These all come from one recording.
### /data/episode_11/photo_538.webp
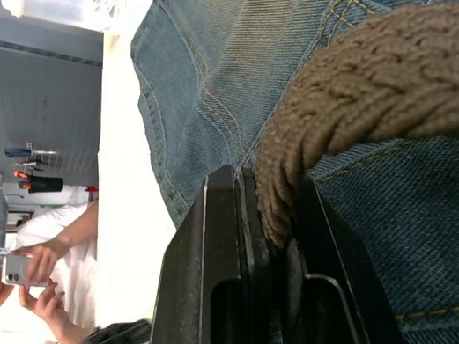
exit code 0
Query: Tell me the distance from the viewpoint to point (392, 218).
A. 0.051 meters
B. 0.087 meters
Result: B
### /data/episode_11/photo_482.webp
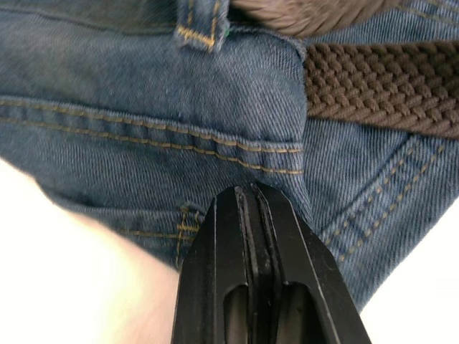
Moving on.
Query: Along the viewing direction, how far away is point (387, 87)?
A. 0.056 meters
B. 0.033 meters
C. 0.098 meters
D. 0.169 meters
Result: C
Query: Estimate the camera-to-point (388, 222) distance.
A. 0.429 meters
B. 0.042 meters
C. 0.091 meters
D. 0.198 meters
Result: C
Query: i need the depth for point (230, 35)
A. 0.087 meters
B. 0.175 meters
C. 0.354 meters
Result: A
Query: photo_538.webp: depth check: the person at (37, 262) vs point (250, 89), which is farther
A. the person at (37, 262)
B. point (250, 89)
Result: A
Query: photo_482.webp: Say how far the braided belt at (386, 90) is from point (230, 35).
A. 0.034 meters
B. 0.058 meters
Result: B
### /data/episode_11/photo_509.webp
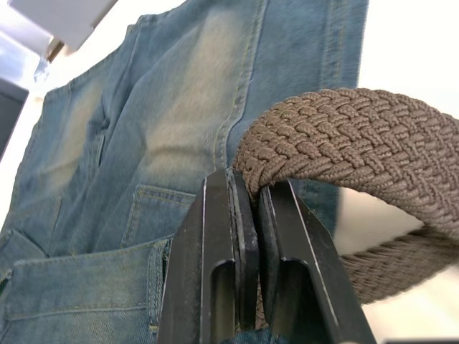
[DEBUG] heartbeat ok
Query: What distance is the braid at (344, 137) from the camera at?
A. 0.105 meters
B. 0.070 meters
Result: B
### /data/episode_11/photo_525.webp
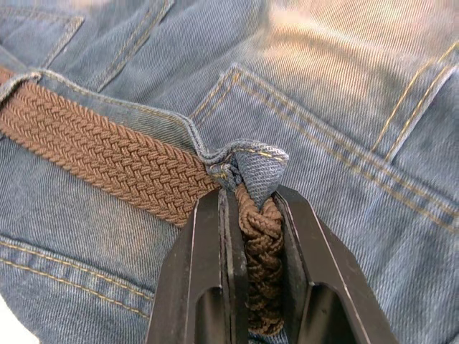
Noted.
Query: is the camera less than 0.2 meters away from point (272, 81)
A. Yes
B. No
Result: A
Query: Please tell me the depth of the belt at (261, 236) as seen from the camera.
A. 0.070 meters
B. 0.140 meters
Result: A
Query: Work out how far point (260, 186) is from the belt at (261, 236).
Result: 0.016 meters
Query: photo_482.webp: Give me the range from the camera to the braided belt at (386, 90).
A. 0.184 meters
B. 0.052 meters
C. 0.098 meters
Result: C
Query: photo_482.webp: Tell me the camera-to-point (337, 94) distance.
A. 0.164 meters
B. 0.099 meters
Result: B
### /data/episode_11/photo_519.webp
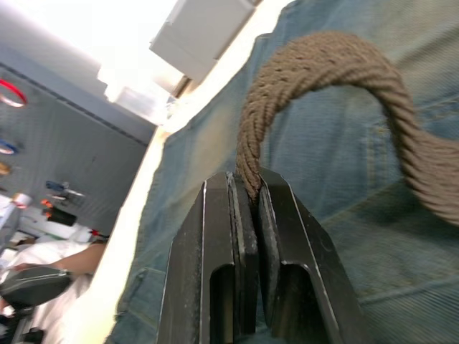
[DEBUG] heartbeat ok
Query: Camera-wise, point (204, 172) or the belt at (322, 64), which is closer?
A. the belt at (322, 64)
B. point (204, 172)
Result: A
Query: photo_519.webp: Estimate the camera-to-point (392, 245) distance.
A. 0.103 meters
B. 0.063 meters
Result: A
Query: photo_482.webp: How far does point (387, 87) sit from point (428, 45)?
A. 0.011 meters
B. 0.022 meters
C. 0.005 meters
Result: B
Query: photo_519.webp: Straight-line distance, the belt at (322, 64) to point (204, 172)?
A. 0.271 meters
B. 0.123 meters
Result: A
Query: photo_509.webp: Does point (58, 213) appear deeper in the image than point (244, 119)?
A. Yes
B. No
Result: A
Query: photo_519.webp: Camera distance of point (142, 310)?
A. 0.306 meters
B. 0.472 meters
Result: A
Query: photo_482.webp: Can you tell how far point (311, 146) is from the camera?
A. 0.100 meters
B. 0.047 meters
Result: A
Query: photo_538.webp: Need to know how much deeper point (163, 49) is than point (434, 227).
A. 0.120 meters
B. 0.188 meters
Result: B
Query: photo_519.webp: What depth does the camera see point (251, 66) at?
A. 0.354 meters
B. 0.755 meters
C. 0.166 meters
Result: A
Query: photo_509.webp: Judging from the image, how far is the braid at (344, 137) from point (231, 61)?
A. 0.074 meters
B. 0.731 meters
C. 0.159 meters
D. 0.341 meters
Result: C
